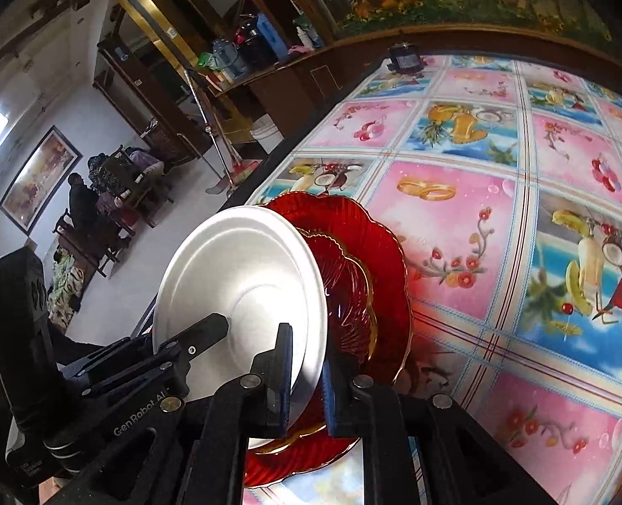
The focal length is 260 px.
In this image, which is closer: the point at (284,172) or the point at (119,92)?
point at (284,172)
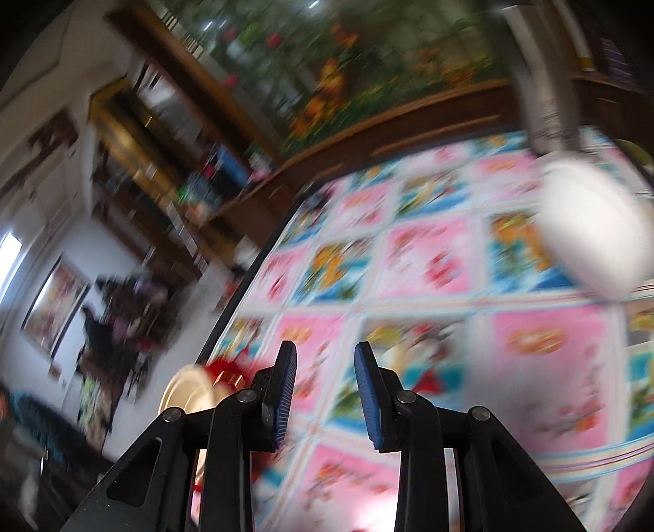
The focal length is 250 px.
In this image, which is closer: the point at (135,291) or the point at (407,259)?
point at (407,259)
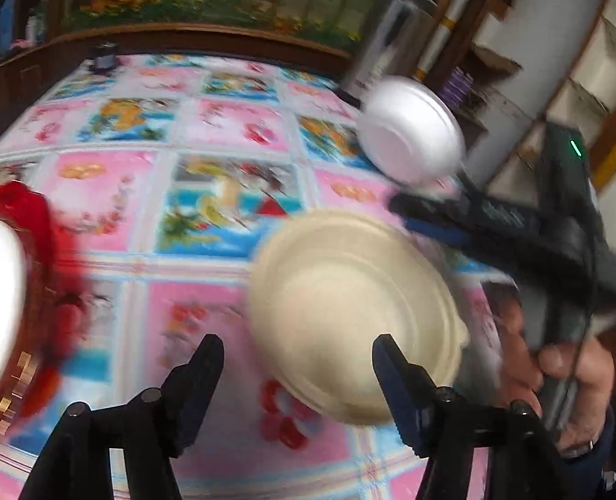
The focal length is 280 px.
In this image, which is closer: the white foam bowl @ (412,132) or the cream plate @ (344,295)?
cream plate
